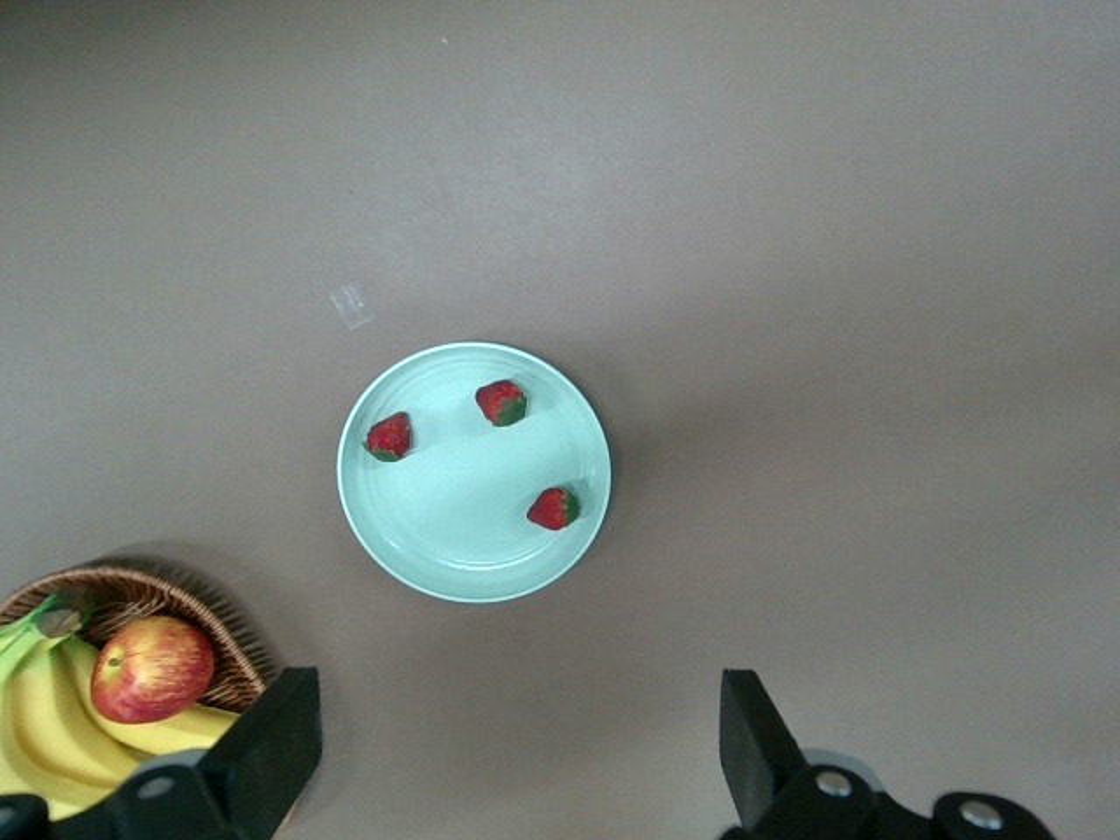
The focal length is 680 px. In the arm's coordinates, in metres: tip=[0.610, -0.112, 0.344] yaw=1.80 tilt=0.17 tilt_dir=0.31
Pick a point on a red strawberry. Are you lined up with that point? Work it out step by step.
Red strawberry: pixel (503, 401)
Spot straight below the gripper: (543, 394)
Offset right in the image ~ -0.028 m
Offset up in the image ~ -0.002 m
Image right, in the arm's axes = (cos(yaw), sin(yaw)) = (cos(1.80), sin(1.80)) = (-0.227, 0.974)
Image up, in the arm's axes = (-sin(yaw), cos(yaw)) = (-0.974, -0.227)
Move = offset right * image right + offset up * image up = -0.028 * (-0.227, 0.974) + (-0.002) * (-0.974, -0.227) = (0.008, -0.027) m
Target = tip + move = (0.610, -0.112) + (0.008, -0.027) = (0.618, -0.139) m
Length of the move = sqrt(0.008**2 + (-0.027)**2) = 0.028 m
Lined up (within 0.02 m)? 0.028 >= 0.02, so no
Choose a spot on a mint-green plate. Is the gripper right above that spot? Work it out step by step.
Mint-green plate: pixel (438, 515)
Spot straight below the gripper: (543, 394)
Offset right in the image ~ -0.082 m
Offset up in the image ~ -0.093 m
Image right, in the arm's axes = (cos(yaw), sin(yaw)) = (cos(1.80), sin(1.80)) = (-0.227, 0.974)
Image up, in the arm's axes = (-sin(yaw), cos(yaw)) = (-0.974, -0.227)
Move = offset right * image right + offset up * image up = -0.082 * (-0.227, 0.974) + (-0.093) * (-0.974, -0.227) = (0.109, -0.059) m
Target = tip + move = (0.610, -0.112) + (0.109, -0.059) = (0.719, -0.171) m
Length of the move = sqrt(0.109**2 + (-0.059)**2) = 0.124 m
Lined up (within 0.02 m)? 0.124 >= 0.02, so no
